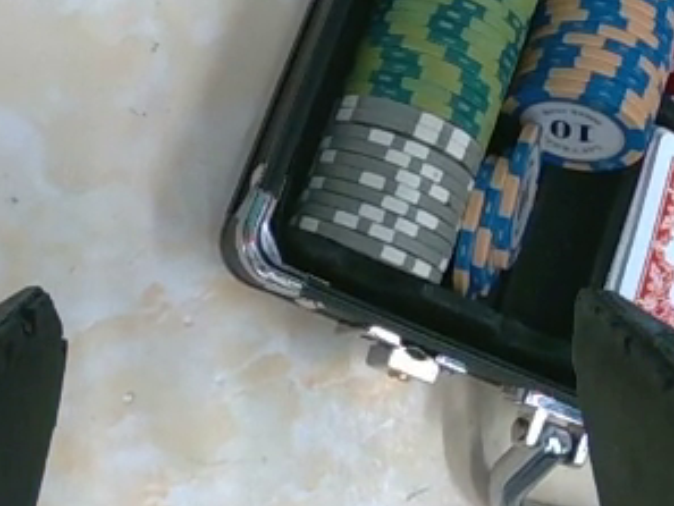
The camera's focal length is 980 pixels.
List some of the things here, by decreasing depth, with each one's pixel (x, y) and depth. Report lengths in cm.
blue poker chip: [525, 157], 25.1 cm
gray poker chip: [432, 130], 22.9 cm
gray poker chip: [359, 166], 22.7 cm
gray poker chip: [411, 155], 22.7 cm
gray poker chip: [411, 237], 22.5 cm

